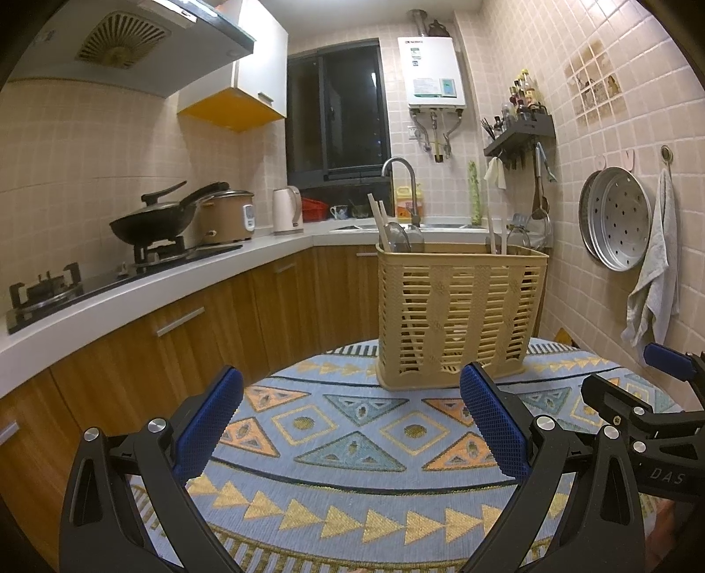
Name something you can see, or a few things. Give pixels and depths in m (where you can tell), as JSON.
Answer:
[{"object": "white counter", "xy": [146, 282], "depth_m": 0.385}, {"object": "faucet", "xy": [413, 187], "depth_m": 1.377}, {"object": "kettle", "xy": [287, 210], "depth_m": 1.286}, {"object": "black wok", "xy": [152, 223], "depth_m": 0.604}, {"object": "grey towel", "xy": [654, 282]}, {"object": "rice cooker", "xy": [227, 216], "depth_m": 1.088}]

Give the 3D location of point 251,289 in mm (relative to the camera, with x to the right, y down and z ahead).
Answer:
(-287, -9, 740)

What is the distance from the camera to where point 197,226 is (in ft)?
3.68

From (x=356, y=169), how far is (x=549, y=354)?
5.259ft

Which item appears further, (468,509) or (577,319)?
(577,319)

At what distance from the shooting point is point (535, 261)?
0.24 m

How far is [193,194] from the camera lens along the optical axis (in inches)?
23.84

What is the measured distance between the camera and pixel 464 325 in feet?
0.84

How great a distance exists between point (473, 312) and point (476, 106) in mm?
1575

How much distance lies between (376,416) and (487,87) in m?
1.73

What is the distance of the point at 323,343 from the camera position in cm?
129.5

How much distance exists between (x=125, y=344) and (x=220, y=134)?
54.88 inches

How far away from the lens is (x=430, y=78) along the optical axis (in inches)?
46.22

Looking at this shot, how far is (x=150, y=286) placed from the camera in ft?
1.26

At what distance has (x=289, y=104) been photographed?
1594 millimetres

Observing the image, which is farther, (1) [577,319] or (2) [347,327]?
(2) [347,327]

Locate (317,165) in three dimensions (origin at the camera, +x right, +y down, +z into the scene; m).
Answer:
(-0.231, -0.855, 1.681)

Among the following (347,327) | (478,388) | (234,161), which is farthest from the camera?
(234,161)
